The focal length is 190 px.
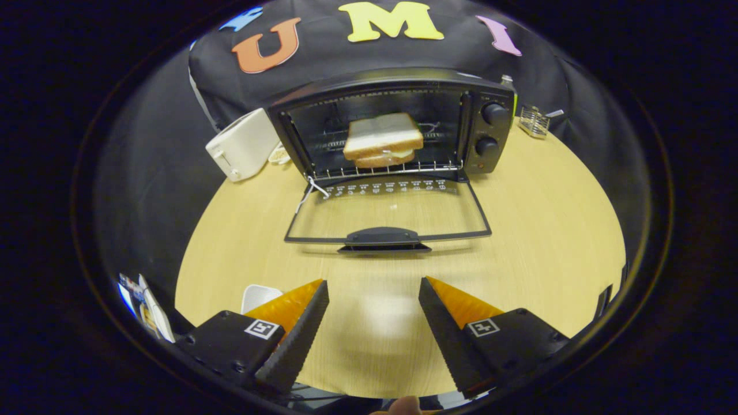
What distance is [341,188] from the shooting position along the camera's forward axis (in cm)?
28.5

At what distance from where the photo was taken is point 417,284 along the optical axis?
0.617ft

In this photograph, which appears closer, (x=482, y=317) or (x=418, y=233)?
(x=482, y=317)

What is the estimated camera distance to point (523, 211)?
21.9cm

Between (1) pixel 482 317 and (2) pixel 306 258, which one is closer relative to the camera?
(1) pixel 482 317

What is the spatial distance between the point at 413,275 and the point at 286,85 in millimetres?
771

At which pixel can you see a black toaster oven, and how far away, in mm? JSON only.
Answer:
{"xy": [398, 123], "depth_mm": 241}

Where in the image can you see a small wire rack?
(533, 121)

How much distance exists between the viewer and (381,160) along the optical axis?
224mm

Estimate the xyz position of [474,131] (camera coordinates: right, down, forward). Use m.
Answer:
(0.132, -0.125, 0.199)

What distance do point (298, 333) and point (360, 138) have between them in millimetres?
242

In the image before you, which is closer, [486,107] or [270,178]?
[486,107]

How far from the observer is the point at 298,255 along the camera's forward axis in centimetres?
23.9

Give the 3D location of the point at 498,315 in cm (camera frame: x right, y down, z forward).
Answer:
(6.4, 5.9, 6.7)

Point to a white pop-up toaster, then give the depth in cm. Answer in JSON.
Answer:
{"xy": [243, 144], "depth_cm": 33.4}

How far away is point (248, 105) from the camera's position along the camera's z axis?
19.96 inches

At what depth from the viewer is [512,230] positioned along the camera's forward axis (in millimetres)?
205

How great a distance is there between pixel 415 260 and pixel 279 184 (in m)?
0.318

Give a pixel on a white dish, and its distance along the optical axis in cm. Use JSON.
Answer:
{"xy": [258, 297], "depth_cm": 18.3}

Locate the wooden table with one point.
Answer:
(548, 230)

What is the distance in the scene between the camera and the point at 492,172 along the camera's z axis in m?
0.255

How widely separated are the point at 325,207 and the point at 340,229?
58mm
